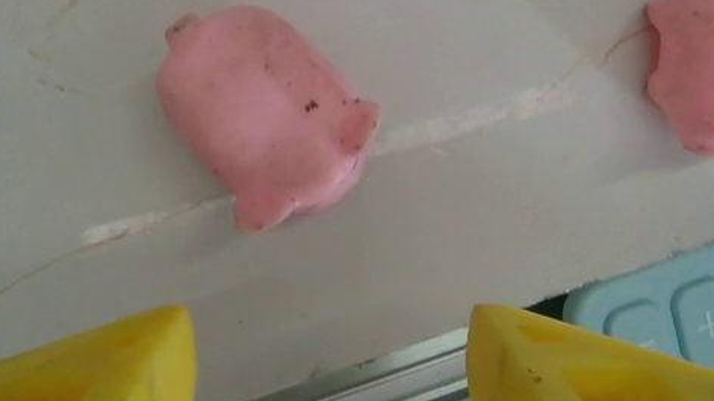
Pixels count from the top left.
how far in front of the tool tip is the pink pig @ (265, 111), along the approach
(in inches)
About 1.0 in
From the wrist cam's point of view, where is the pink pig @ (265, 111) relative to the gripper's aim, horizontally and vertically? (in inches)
Left 0.5 in, up 1.1 in
